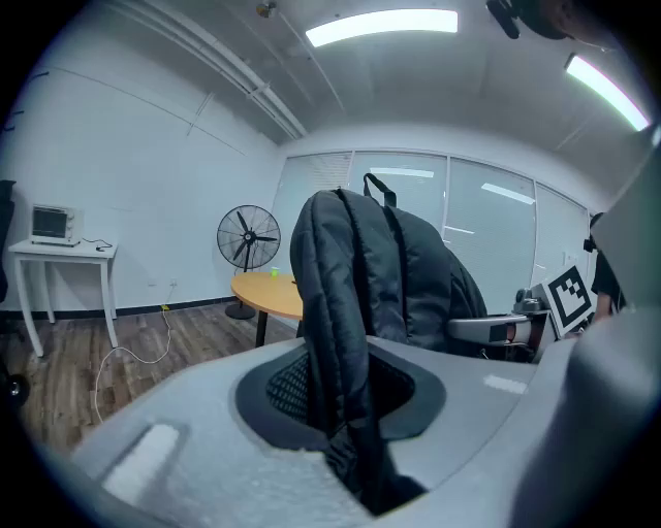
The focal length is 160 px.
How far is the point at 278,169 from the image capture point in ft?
7.001

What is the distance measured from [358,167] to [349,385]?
198.9 cm

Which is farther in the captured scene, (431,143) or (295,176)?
(295,176)

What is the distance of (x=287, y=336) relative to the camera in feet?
5.566

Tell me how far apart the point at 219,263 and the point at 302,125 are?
2.253m

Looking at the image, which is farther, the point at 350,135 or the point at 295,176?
the point at 295,176

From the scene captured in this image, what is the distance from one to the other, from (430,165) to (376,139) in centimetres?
70.9

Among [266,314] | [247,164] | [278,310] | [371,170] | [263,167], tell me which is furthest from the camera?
[263,167]

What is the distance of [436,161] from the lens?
1.301 metres

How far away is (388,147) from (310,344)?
2044 millimetres

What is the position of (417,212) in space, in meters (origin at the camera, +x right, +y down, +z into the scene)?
(0.831, -0.486, 1.393)

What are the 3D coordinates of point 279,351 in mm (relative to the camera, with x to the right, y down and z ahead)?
(-32, 52, 81)

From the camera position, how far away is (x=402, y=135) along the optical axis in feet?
4.671

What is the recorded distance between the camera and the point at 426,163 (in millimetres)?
1349

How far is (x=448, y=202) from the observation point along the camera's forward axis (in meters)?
1.272

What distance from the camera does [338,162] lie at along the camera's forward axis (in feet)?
5.784

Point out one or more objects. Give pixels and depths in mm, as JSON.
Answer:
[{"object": "table", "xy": [271, 291], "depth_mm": 1001}, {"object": "floor fan", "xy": [248, 238], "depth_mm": 1688}, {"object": "dark fabric", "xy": [336, 339], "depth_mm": 88}]

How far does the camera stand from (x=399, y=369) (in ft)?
0.216
